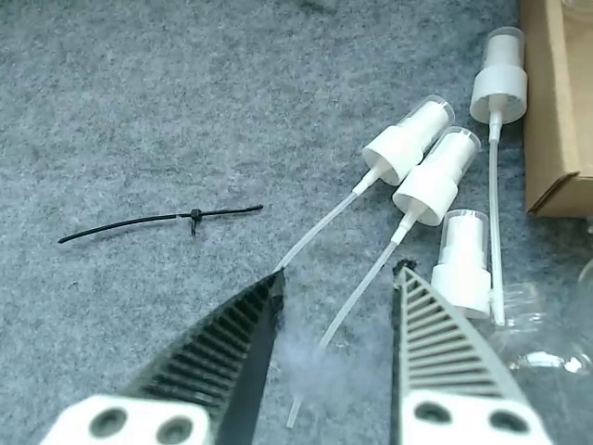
Query: which is nearer, pixel (290, 313) or pixel (80, 146)
Result: Pixel (290, 313).
Query: which is nearer, pixel (173, 63) or pixel (282, 207)
Result: Pixel (282, 207).
Query: which is nearer, pixel (94, 382) or pixel (479, 423)
Result: Pixel (479, 423).
Query: What distance is there between pixel (282, 207) and pixel (80, 146), in cm?
Result: Roughly 13.0 centimetres.
Query: depth of pixel (203, 275)
In cm, please.
Result: Roughly 20.4 centimetres.
Query: In three-dimensional space, how far apart are pixel (203, 275) and pixel (173, 63), in cm?
Result: Roughly 13.1 centimetres.
